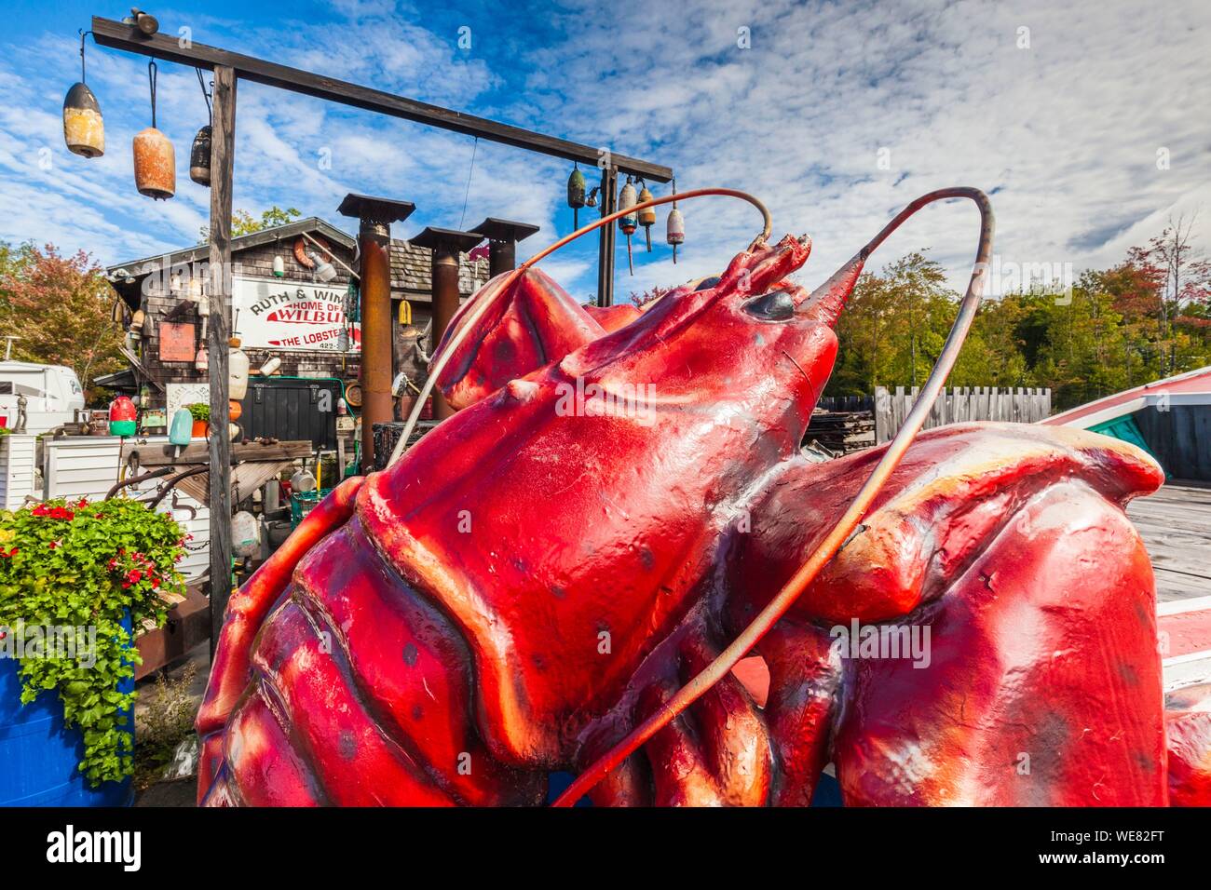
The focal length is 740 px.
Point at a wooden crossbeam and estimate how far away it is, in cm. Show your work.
Location: (359, 99)
Endpoints: (92, 25), (669, 176)
Apparent size = sqrt((669 - 92)**2 + (176 - 25)**2) = 596 px
Physical size ~ 349.6 cm
Depth = focal length * physical size / apparent size = 740 * 349.6 / 596 = 434.1 cm
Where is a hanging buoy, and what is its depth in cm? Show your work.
Location: (154, 155)
Endpoints: (148, 61), (157, 200)
Apparent size = sqrt((157 - 148)**2 + (200 - 61)**2) = 139 px
Physical size ~ 74.6 cm
Depth = focal length * physical size / apparent size = 740 * 74.6 / 139 = 397.2 cm
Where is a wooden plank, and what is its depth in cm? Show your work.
Location: (219, 335)
Endpoints: (214, 640), (224, 69)
Apparent size = sqrt((224 - 214)**2 + (640 - 69)**2) = 571 px
Physical size ~ 304.6 cm
Depth = focal length * physical size / apparent size = 740 * 304.6 / 571 = 394.8 cm
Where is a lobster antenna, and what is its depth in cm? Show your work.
Location: (842, 526)
Endpoints: (576, 802), (992, 216)
Apparent size = sqrt((992 - 576)**2 + (802 - 216)**2) = 719 px
Physical size ~ 132.0 cm
Depth = focal length * physical size / apparent size = 740 * 132.0 / 719 = 135.9 cm
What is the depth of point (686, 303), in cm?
158.0
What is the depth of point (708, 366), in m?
1.545
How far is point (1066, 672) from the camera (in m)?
1.368
